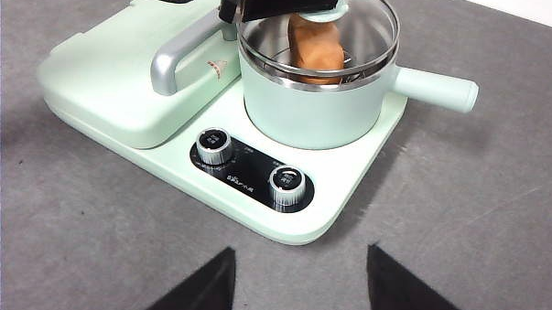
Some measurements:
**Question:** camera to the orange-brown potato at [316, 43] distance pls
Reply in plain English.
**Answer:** The distance from the camera to the orange-brown potato at [316, 43] comes out to 0.396 m.

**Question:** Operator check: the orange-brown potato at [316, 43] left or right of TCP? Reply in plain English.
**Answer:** In this image, the orange-brown potato at [316, 43] sits on the gripper's right.

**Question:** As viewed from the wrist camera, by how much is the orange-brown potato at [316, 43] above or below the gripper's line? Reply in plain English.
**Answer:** Viewed through the wrist-mounted camera, the orange-brown potato at [316, 43] is displaced vertically from the gripper's boresight by 0.034 m up.

